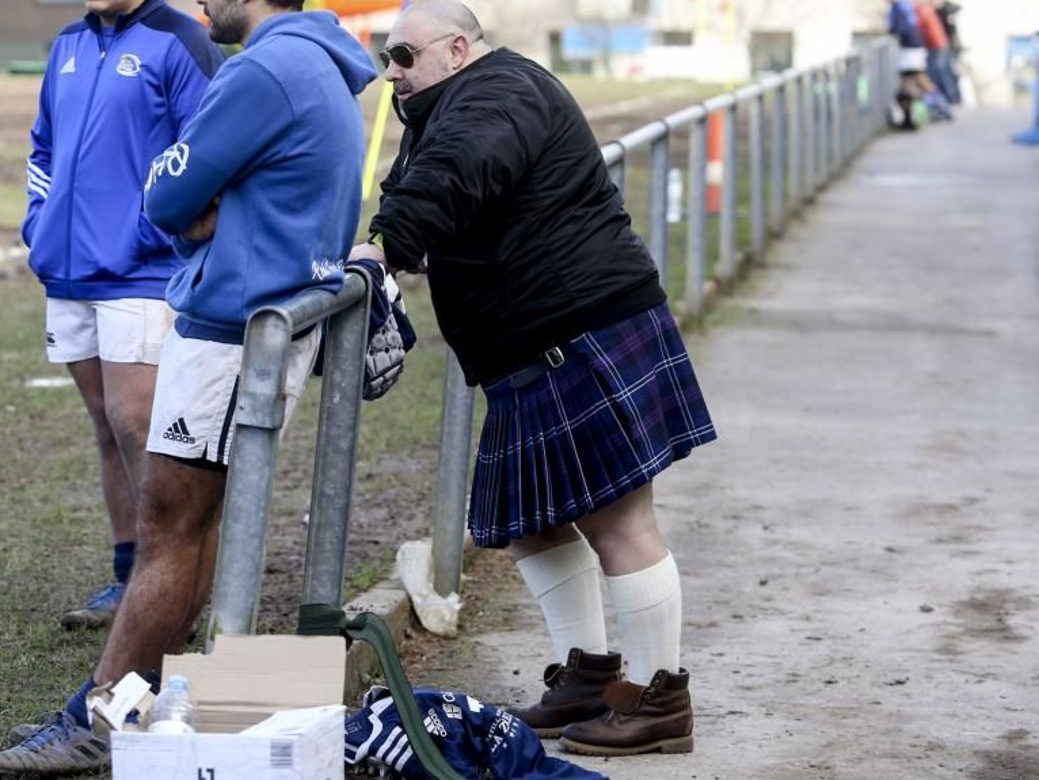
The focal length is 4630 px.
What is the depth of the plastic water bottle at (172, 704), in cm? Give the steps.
Edge pixels: (172, 676), (172, 734)
Physical size ~ 9.9 cm
Size in pixels = 734 - 676 = 58 px
Depth = focal length * physical size / size in pixels = 4630 * 9.9 / 58 = 790.3 cm
